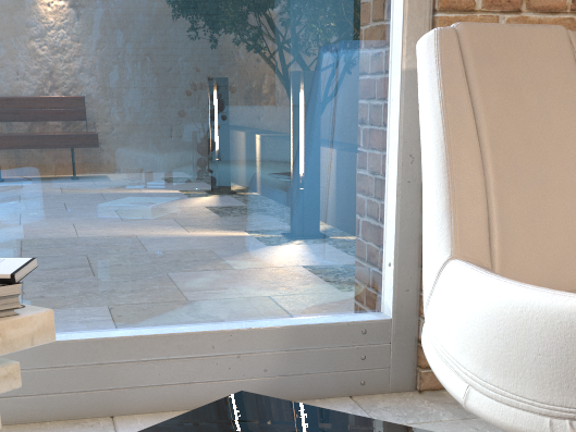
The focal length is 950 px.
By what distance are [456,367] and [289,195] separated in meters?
0.95

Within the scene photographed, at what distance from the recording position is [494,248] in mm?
2171

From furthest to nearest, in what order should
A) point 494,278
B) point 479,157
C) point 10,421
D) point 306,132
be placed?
point 306,132 → point 10,421 → point 479,157 → point 494,278

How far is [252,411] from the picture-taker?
157 cm

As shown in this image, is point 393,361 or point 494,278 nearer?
point 494,278

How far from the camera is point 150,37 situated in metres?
2.58

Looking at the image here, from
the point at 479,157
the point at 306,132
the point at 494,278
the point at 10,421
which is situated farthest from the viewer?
the point at 306,132

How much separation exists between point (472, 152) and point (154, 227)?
90cm

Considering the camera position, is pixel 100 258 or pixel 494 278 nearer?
pixel 494 278

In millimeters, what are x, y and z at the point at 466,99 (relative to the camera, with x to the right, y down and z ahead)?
(396, -248, 2245)

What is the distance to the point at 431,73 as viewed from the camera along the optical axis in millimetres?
2268

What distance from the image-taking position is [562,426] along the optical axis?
1576 millimetres

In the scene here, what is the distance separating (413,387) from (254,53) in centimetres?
104

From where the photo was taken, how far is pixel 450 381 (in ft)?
6.28

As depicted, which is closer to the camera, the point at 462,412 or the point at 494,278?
the point at 494,278

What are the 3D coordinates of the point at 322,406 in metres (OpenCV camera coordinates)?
(0.10, 0.53, 2.68)

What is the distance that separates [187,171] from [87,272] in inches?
15.0

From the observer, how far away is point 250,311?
8.95 ft

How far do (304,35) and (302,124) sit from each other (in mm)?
221

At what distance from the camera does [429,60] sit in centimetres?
228

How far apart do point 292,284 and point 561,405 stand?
1260 millimetres

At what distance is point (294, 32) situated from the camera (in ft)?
8.77

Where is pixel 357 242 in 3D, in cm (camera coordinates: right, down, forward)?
(20, 8, 278)
